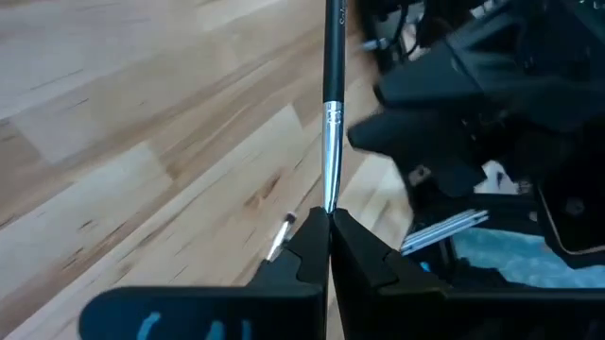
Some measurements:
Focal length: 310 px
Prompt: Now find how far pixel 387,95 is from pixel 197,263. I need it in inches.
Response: about 7.4 inches

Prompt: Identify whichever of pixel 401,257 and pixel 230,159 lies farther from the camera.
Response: pixel 230,159

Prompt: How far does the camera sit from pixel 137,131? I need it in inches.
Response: about 7.8 inches

